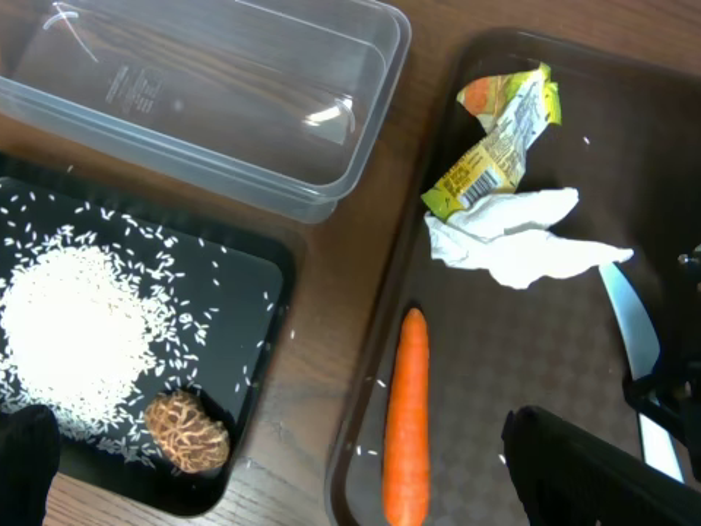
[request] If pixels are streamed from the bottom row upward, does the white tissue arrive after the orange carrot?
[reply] yes
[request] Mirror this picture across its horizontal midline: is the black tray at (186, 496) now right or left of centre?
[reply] left
